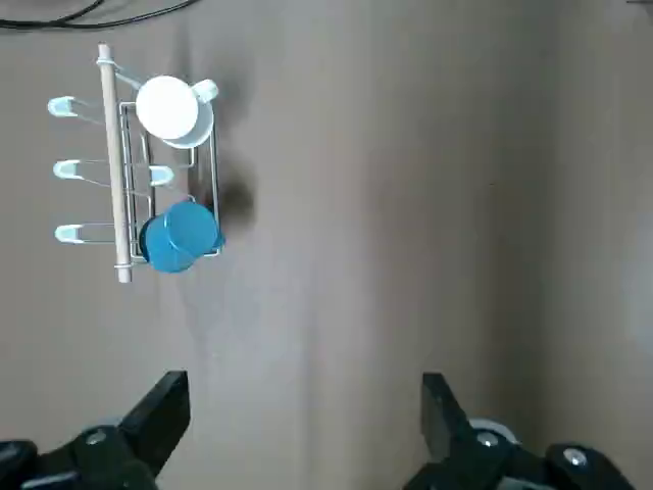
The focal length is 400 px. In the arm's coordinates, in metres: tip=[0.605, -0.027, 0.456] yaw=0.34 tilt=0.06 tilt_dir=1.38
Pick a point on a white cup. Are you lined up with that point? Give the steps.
White cup: pixel (173, 109)
Where the gripper would land: (319, 261)
Offset right in the picture ≈ -0.154 m
Offset up in the picture ≈ 0.183 m
Picture right, in the arm's axes = (cos(yaw), sin(yaw)) = (cos(0.34), sin(0.34)) = (0.943, 0.333)
Picture up, in the arm's axes = (-sin(yaw), cos(yaw)) = (-0.333, 0.943)
Move = offset right × picture right + offset up × picture up = -0.154 × (0.943, 0.333) + 0.183 × (-0.333, 0.943) = (-0.206, 0.121) m
Goal = tip + move = (0.605, -0.027) + (-0.206, 0.121) = (0.399, 0.094) m
Distance to move = √((-0.206)² + 0.121²) = 0.239 m
Lined up (within 0.02 m)? 0.239 ≥ 0.02, so no
